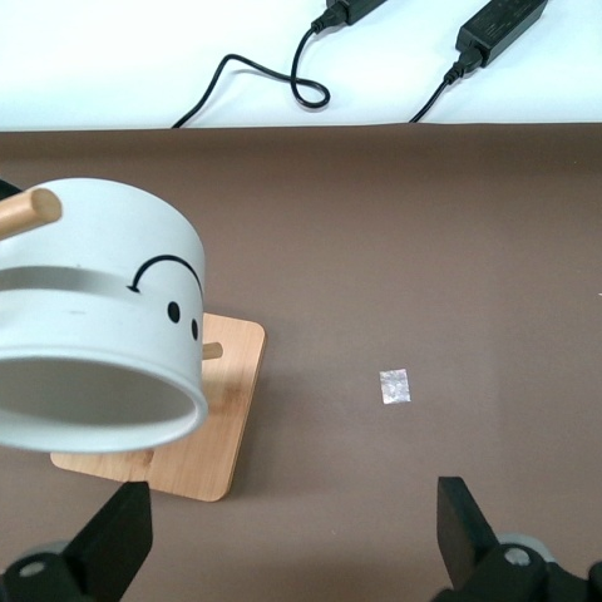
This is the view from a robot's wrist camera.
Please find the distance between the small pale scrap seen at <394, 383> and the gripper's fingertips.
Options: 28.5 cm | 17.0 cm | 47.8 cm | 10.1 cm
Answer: 28.5 cm
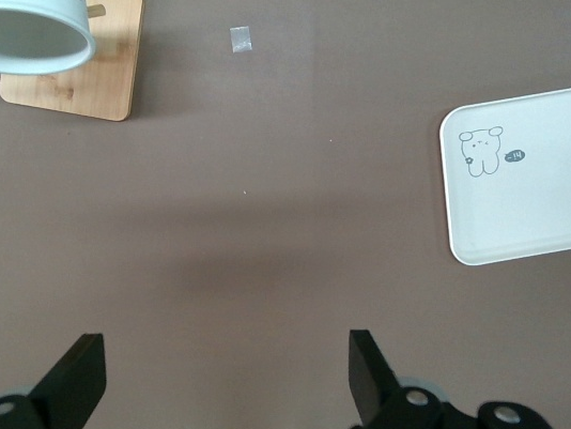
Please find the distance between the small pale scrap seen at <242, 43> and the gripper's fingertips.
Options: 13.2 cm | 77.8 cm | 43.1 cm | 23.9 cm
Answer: 43.1 cm
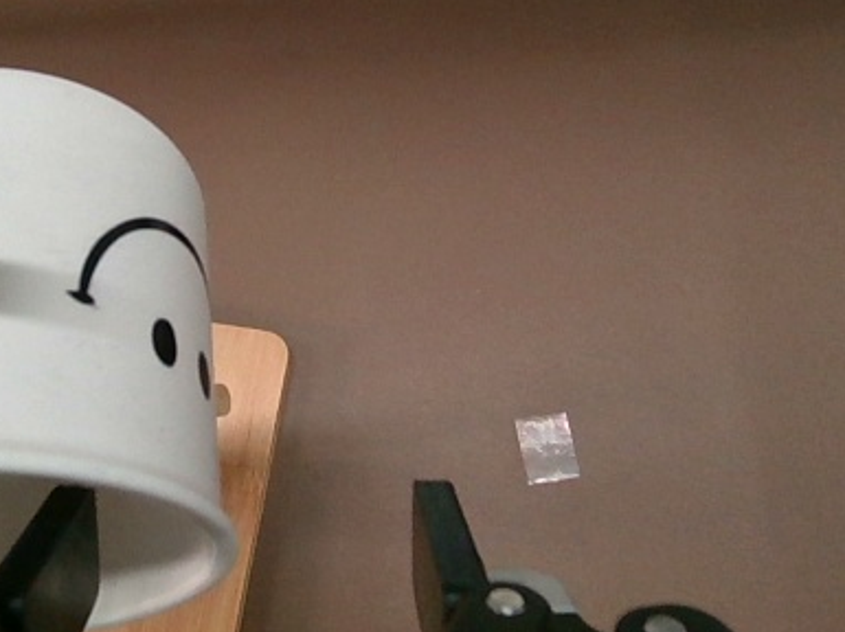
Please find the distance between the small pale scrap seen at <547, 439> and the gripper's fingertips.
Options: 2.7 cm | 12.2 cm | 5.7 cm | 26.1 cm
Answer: 26.1 cm
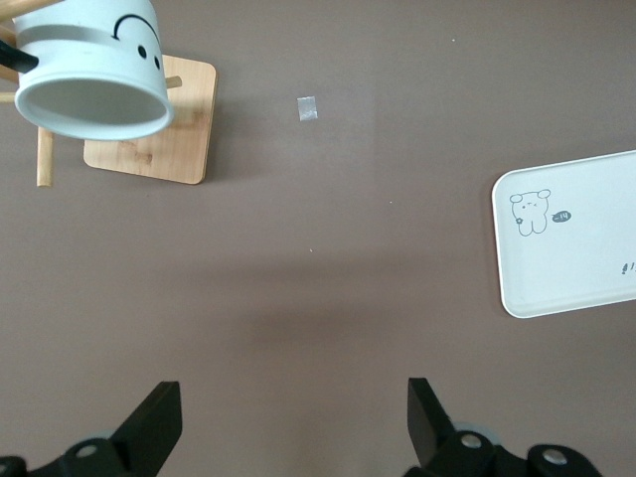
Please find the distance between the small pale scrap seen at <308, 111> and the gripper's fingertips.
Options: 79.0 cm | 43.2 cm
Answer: 43.2 cm
